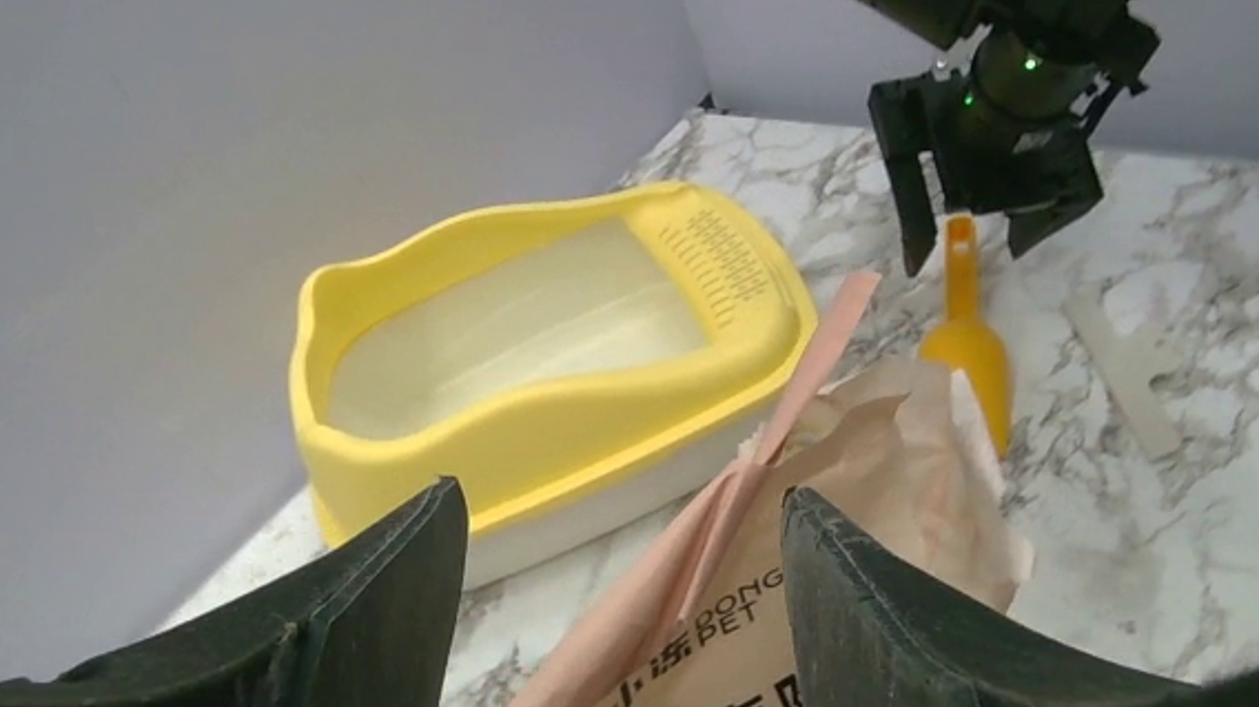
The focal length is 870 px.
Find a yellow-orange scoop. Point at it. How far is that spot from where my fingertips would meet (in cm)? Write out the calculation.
Where the fingertips would meet: pixel (620, 510), depth ≈ 14.9 cm
Yellow-orange scoop: pixel (958, 344), depth ≈ 57.6 cm
Ahead = object depth - fingertip depth = 57.6 - 14.9 = 42.7 cm
Right of the fingertips ≈ 20.6 cm
Down from the fingertips ≈ -5.6 cm
Straight-line distance = √(ahead² + right² + down²) = √(42.7² + 20.6² + (-5.6)²) = 47.7 cm
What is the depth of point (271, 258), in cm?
67.3
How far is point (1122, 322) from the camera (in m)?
0.59
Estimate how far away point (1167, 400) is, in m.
0.54
